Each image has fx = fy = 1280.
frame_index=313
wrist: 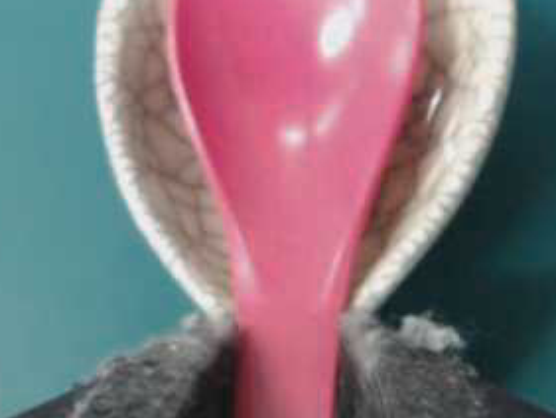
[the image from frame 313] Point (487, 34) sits 0.181 meters from the camera.
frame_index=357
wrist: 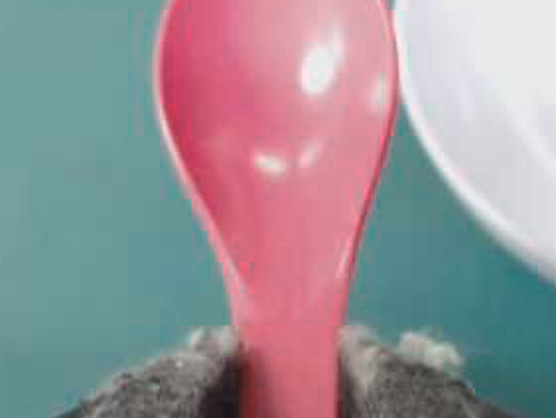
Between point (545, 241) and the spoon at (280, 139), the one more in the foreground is the spoon at (280, 139).
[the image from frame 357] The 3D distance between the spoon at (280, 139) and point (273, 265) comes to 0.019 meters.
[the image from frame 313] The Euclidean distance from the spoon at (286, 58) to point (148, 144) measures 0.024 meters.
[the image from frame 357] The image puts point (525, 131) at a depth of 0.325 meters.
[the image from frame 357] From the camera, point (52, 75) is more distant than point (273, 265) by 0.245 meters.
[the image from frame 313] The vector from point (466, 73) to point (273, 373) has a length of 0.055 meters.
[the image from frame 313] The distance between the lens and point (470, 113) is 0.178 meters.
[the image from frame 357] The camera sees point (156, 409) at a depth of 0.118 meters.
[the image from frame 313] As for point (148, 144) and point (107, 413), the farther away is point (148, 144).
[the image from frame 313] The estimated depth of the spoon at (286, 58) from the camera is 0.189 meters.
